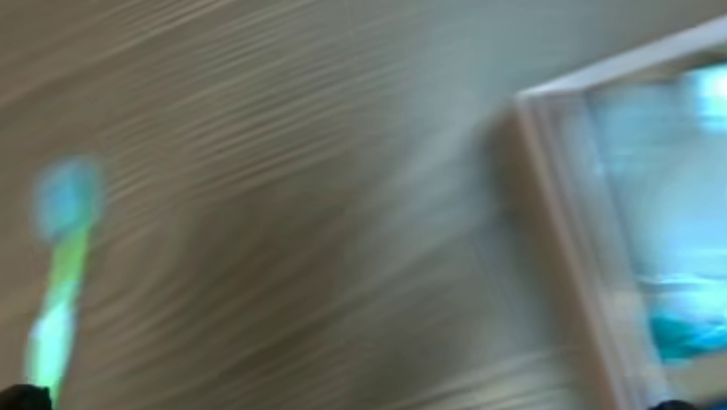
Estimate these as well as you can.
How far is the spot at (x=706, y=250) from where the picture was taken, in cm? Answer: About 30.5 cm
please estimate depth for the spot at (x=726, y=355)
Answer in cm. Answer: About 30.6 cm
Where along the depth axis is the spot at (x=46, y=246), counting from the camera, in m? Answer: About 0.325 m
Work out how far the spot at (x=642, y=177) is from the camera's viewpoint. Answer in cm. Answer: About 30.5 cm
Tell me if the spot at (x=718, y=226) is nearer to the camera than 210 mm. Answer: No
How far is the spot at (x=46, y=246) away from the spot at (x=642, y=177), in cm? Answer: About 29.7 cm
